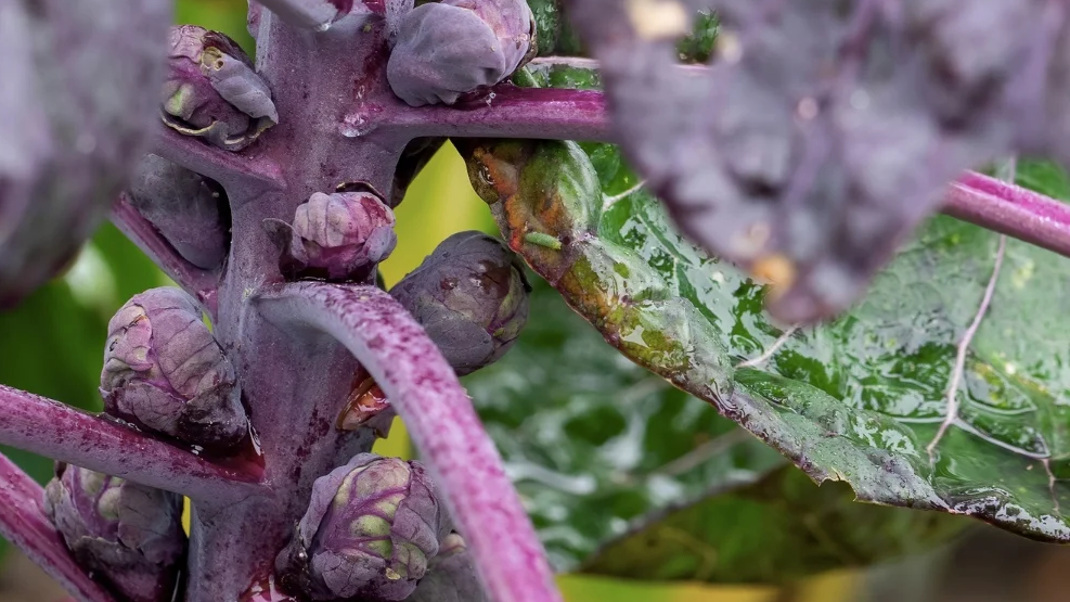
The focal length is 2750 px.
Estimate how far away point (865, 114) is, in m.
0.338
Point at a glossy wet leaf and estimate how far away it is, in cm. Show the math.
Pixel: (662, 471)
Edge pixels: (467, 381), (936, 541)
Size in pixels = sqrt((936 - 467)^2 + (541 - 381)^2) = 496 px
Actual size: about 10.9 cm
Distance = focal length * actual size / size in pixels = 2750 * 10.9 / 496 = 60.4 cm
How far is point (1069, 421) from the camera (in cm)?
48.6
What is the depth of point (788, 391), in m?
0.462
